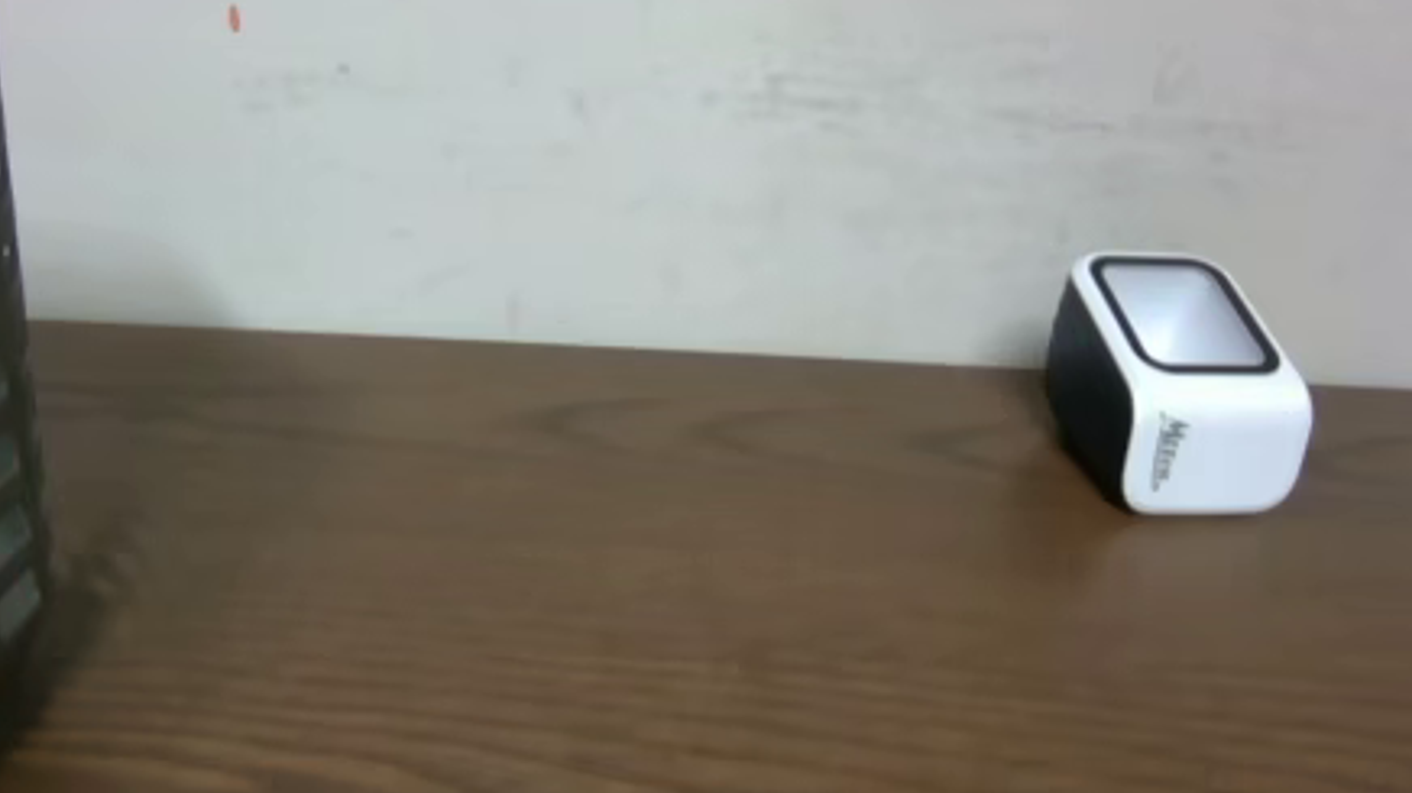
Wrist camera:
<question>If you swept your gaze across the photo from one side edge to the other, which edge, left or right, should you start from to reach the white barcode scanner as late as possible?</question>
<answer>Left.</answer>
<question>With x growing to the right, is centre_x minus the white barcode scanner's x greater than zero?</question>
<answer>No.</answer>
